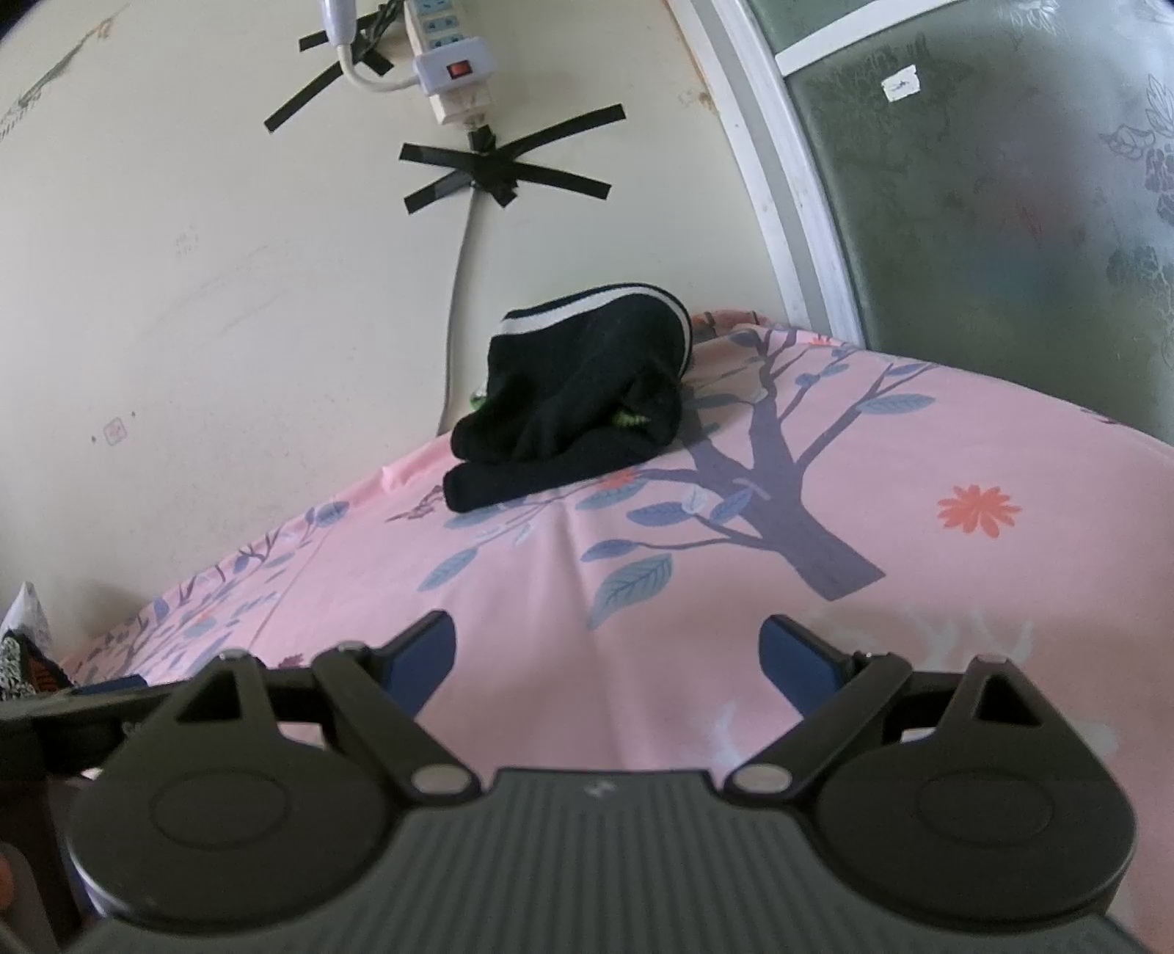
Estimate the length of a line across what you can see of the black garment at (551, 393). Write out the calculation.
Physical size ≈ 16.6 cm
Edges: (463, 418), (689, 356)
Apparent size = √((689 - 463)² + (418 - 356)²) = 234 px
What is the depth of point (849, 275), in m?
0.455
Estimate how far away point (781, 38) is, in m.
0.335
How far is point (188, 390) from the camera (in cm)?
44.4
